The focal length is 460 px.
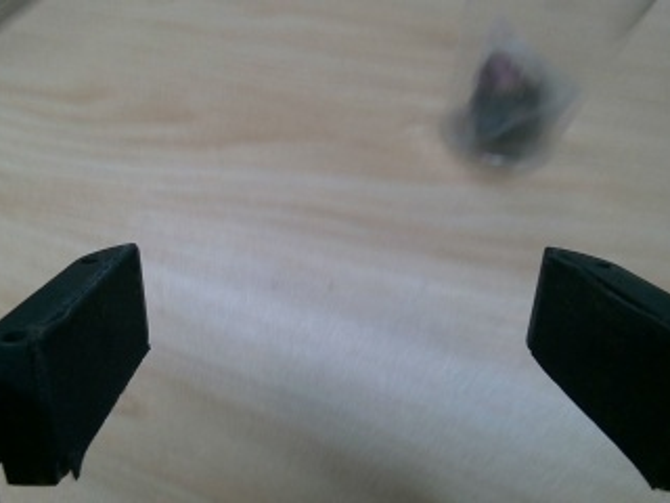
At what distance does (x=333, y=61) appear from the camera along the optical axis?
0.243m

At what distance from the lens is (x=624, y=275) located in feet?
0.281

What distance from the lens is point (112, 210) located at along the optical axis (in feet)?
0.585

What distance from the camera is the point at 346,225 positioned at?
181 millimetres

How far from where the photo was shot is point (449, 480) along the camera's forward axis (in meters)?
0.132

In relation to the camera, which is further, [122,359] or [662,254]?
[662,254]

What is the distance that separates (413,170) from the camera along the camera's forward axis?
0.200 metres

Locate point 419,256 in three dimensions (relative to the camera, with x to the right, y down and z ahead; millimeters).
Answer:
(32, 2, 175)

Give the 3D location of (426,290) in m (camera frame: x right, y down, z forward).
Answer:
(0.032, 0.014, 0.167)

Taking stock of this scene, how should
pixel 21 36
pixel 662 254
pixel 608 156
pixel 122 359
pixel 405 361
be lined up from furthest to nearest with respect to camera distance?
pixel 21 36
pixel 608 156
pixel 662 254
pixel 405 361
pixel 122 359

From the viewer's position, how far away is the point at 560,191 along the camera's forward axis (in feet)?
0.650

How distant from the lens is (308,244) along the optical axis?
175mm

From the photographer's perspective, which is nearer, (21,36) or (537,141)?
(537,141)

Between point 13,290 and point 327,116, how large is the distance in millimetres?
151

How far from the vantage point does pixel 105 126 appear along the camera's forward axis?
20.6cm

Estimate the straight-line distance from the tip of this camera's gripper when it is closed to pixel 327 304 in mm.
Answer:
49

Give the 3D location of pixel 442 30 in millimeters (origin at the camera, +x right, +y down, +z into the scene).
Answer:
(61, -126, 265)

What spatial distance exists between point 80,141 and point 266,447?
161 mm

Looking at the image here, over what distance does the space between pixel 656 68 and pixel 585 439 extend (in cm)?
21.2

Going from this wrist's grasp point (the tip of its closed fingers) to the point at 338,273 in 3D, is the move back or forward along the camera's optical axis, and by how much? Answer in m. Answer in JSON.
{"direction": "forward", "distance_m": 0.056}

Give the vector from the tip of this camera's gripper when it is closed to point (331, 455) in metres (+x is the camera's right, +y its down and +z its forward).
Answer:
(-0.001, 0.051, 0.020)

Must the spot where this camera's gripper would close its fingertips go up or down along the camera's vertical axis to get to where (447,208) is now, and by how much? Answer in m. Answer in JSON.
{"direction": "up", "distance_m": 0.026}

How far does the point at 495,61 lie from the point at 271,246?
10.9 centimetres

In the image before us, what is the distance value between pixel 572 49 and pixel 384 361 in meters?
0.126

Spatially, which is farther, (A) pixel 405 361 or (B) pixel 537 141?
(B) pixel 537 141

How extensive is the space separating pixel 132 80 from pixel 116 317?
188 millimetres

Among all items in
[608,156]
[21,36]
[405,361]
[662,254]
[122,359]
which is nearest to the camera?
[122,359]
